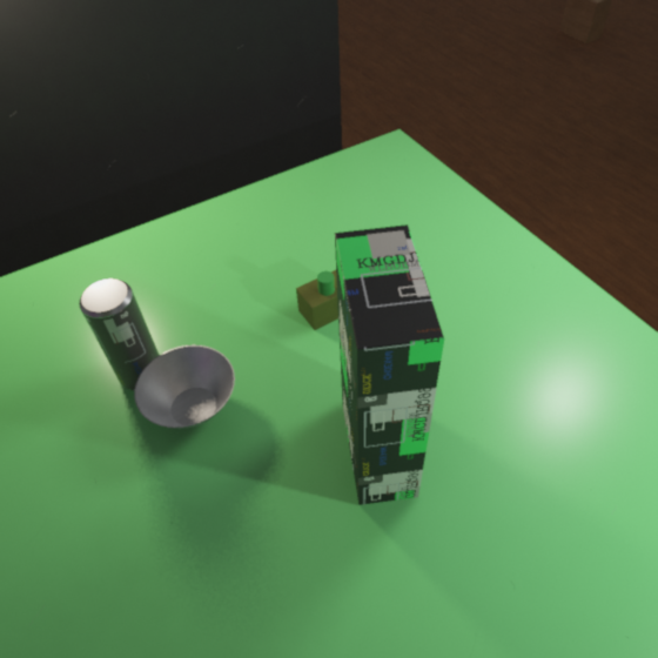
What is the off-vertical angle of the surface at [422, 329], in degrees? 90
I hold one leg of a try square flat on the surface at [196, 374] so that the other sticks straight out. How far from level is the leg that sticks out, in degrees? 34
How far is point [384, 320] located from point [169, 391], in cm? 34
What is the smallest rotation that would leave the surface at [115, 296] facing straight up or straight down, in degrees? 0
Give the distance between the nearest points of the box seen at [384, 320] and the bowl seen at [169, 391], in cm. 11
